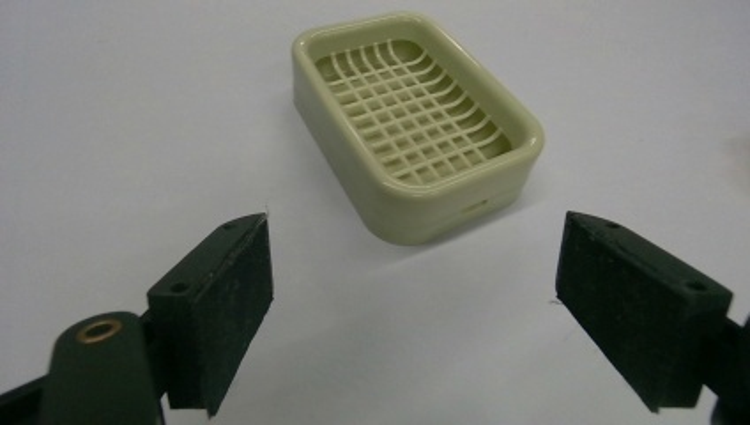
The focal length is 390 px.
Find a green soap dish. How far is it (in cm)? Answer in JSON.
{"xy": [428, 137], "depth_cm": 18.4}
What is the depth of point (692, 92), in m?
0.249
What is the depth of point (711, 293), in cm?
6.2
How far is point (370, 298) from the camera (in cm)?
15.3
